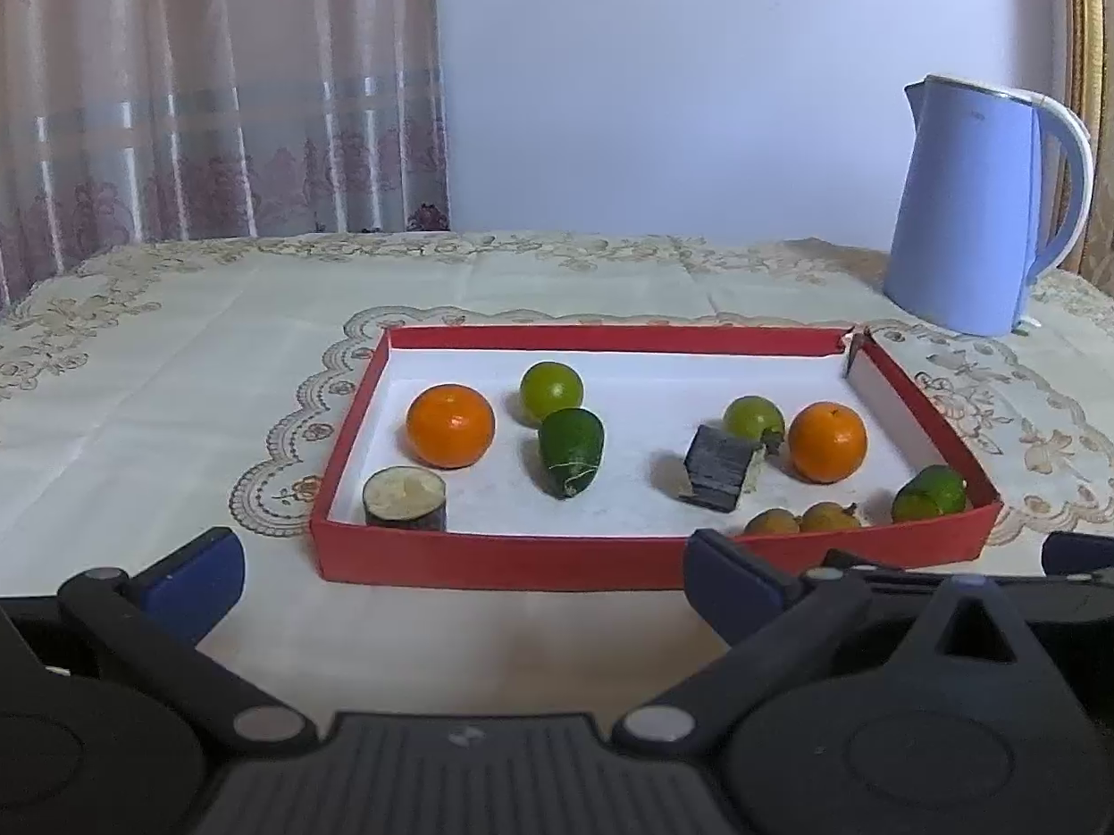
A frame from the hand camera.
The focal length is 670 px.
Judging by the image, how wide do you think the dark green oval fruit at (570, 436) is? 2.9 centimetres
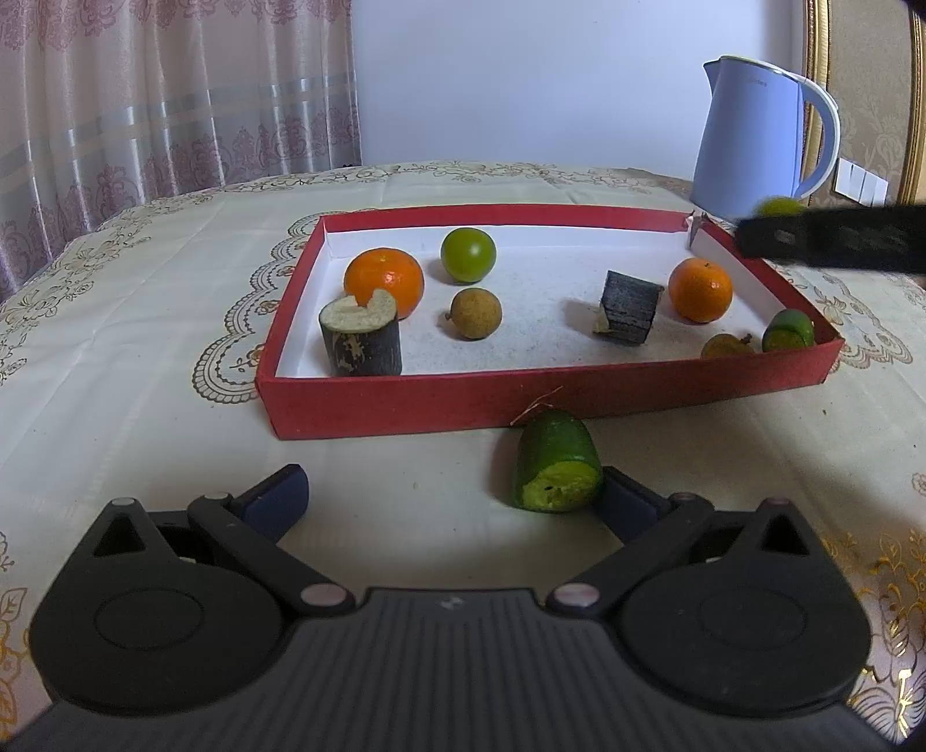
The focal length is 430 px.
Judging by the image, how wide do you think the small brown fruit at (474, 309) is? 2.5 centimetres
